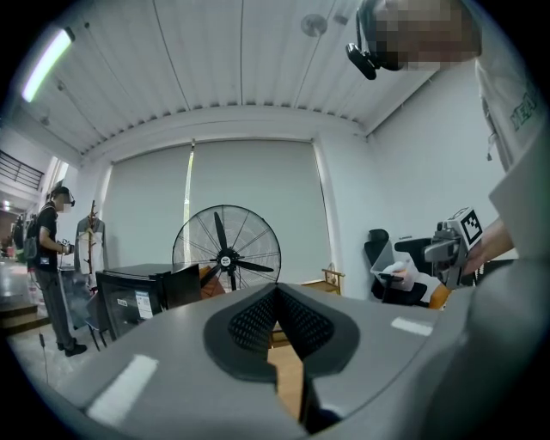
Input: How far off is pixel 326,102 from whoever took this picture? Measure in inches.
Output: 54.7 inches, roughly.
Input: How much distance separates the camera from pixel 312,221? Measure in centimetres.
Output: Around 157.9 centimetres.
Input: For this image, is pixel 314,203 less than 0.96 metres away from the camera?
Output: no
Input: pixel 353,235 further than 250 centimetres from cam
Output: no
